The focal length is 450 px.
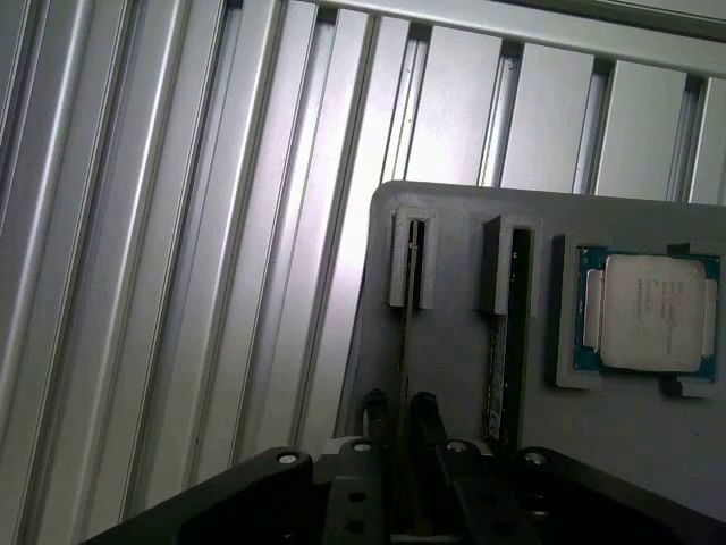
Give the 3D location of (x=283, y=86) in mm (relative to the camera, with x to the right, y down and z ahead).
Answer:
(-33, -80, 187)

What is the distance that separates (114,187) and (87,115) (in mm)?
33

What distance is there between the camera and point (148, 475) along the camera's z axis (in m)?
0.180

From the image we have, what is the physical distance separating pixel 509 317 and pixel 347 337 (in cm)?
6.4

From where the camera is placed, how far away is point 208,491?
0.279ft

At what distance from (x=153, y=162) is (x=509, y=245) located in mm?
147

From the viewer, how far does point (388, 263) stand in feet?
0.579

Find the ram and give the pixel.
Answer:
(405, 329)

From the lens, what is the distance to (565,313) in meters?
0.170

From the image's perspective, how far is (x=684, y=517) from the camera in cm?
7.6

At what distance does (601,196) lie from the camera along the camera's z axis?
180 millimetres

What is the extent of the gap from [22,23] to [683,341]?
0.296 meters

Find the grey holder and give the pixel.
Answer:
[453,375]

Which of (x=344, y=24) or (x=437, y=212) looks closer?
(x=437, y=212)

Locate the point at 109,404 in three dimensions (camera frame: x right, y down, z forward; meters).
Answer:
(-0.103, 0.052, 0.180)

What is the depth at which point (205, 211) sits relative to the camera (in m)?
0.184

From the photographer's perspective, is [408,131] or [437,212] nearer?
[437,212]

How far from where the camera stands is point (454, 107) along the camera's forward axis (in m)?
0.187
